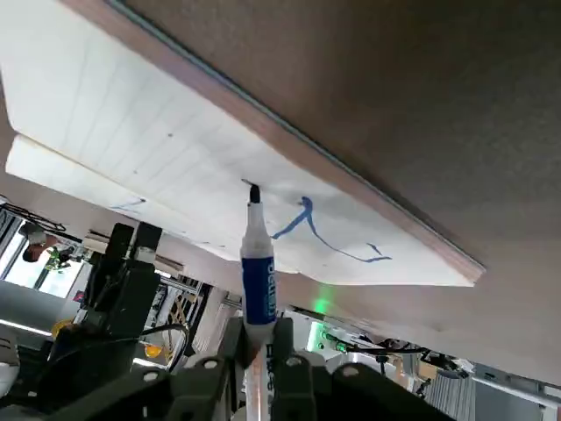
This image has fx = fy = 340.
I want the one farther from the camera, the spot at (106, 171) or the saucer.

can't see any saucer

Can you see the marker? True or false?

true

